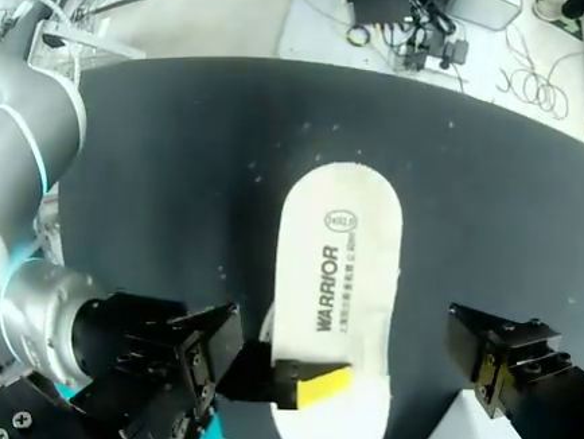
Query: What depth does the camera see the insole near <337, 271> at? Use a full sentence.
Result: Along the camera's viewing axis, the insole near <337, 271> is 150 millimetres out.
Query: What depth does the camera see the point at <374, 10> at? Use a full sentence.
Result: Along the camera's viewing axis, the point at <374, 10> is 758 millimetres out.
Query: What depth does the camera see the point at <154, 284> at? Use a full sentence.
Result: Along the camera's viewing axis, the point at <154, 284> is 405 millimetres out.
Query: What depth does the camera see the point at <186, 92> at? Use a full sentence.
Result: Along the camera's viewing axis, the point at <186, 92> is 329 millimetres out.
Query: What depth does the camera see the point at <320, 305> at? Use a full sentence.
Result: Along the camera's viewing axis, the point at <320, 305> is 153 millimetres out.
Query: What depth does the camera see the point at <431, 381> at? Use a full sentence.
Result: Along the camera's viewing axis, the point at <431, 381> is 315 millimetres out.
